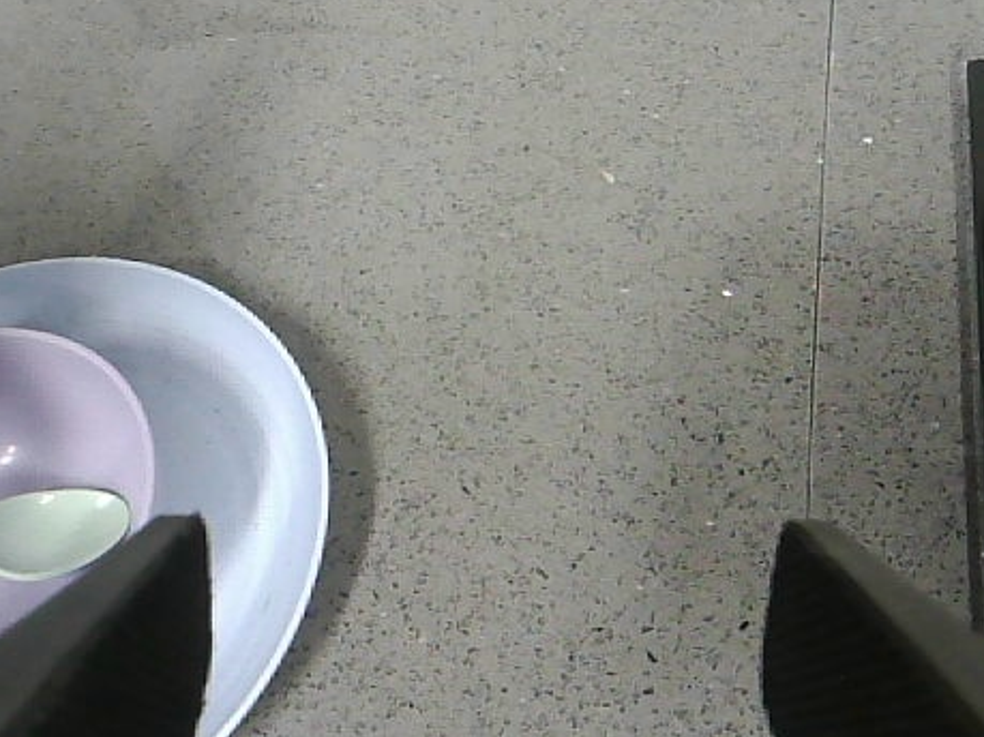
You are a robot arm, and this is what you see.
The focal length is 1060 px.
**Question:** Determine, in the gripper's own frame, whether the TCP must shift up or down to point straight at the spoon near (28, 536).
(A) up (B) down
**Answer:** (B) down

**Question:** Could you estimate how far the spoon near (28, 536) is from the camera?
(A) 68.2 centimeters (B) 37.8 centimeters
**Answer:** (B) 37.8 centimeters

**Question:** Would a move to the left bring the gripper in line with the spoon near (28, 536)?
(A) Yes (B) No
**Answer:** (A) Yes

